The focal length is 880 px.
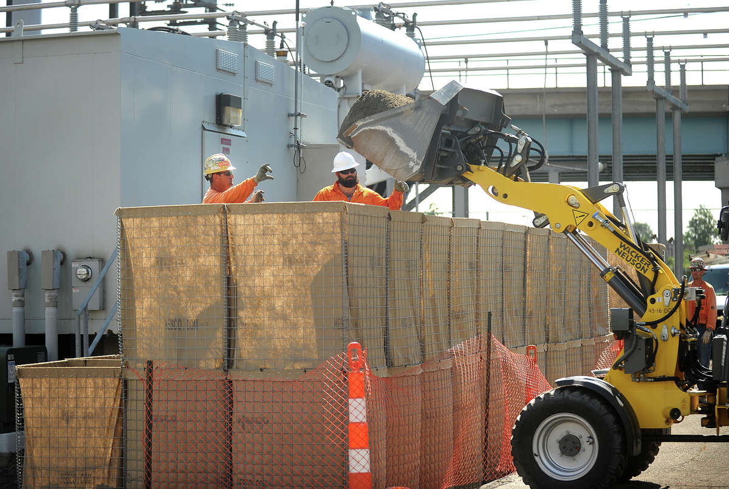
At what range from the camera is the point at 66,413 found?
684cm

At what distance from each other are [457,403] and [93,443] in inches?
117

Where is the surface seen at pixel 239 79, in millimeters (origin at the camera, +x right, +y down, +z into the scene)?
(-1553, -2048, 10992)

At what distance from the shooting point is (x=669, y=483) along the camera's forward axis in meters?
7.47

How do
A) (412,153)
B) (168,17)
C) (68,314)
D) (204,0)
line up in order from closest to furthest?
(412,153)
(68,314)
(168,17)
(204,0)

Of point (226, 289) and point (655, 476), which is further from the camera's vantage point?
point (655, 476)

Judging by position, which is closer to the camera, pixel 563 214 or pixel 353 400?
pixel 353 400

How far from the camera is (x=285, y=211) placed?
6285 millimetres

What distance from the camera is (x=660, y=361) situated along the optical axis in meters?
6.97

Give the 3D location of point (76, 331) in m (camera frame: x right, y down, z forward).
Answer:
(-2.89, 0.87, 8.88)

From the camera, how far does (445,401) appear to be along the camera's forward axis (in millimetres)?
7266

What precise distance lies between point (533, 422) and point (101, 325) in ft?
14.9

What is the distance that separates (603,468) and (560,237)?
426 centimetres

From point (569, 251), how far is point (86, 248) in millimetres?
5682

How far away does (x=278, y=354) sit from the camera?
623 centimetres

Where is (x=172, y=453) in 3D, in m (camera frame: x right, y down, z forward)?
(-1.40, 1.53, 6.45)

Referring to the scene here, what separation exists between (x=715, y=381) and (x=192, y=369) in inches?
158

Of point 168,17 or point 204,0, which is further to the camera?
point 204,0

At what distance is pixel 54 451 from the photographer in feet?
22.3

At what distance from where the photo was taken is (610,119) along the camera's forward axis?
120 ft

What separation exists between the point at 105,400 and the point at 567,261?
6.07 meters

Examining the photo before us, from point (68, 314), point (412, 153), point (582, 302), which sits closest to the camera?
point (412, 153)

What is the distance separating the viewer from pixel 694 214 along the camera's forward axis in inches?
2234
